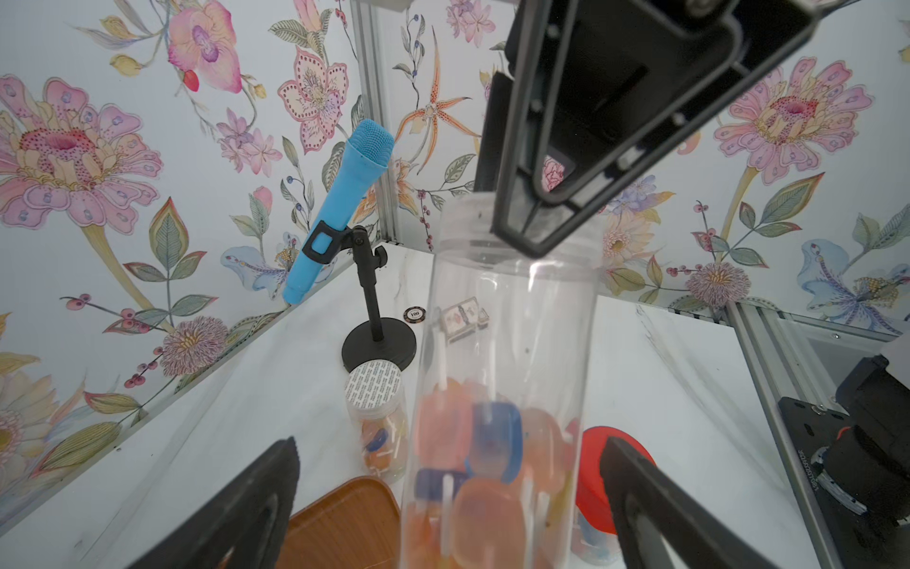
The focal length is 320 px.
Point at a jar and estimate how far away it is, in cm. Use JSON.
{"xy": [374, 392], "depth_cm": 29.0}
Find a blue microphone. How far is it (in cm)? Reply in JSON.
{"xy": [368, 149], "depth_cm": 33.7}
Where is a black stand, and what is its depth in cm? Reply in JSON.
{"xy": [384, 338], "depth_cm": 48.6}
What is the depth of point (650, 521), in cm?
7.5
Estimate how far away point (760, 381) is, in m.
0.444
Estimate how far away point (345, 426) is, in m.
0.393
